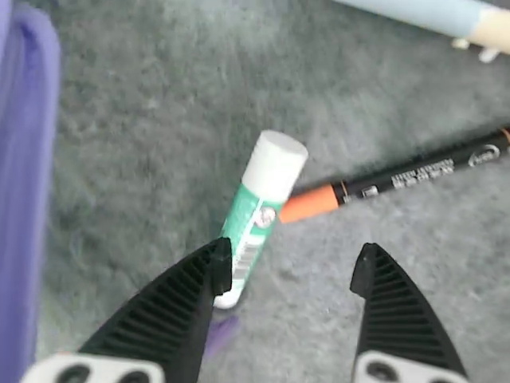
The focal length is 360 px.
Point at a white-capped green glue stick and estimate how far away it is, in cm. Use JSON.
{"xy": [279, 157], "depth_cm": 13.5}
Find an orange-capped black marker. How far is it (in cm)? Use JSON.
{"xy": [484, 149], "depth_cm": 14.8}
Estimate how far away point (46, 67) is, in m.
0.131
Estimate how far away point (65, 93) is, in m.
0.140
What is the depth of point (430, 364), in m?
0.076
